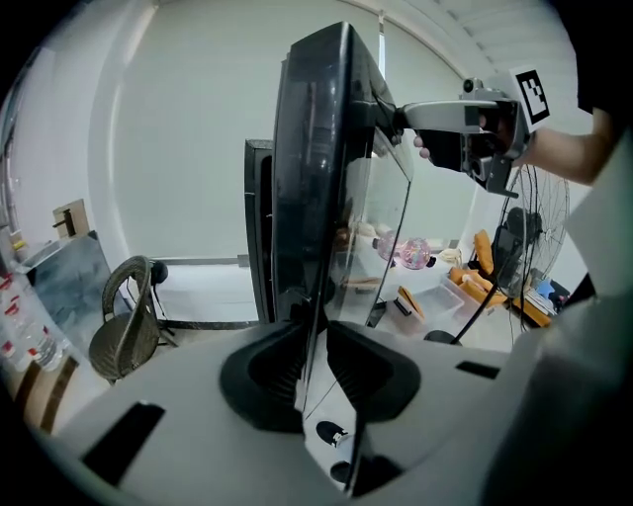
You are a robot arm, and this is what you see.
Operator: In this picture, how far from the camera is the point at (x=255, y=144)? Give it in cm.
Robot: The distance from the camera to the point at (x=255, y=144) comes out to 23.8 cm.
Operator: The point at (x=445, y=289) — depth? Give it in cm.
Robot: The point at (x=445, y=289) appears at a camera distance of 113.6 cm.
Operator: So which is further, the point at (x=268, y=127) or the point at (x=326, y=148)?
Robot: Looking at the point at (x=268, y=127) and the point at (x=326, y=148), the one further back is the point at (x=268, y=127).
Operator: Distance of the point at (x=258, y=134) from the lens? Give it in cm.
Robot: The z-distance from the camera to the point at (x=258, y=134) is 62.7 cm.
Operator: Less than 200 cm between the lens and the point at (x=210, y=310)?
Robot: Yes.
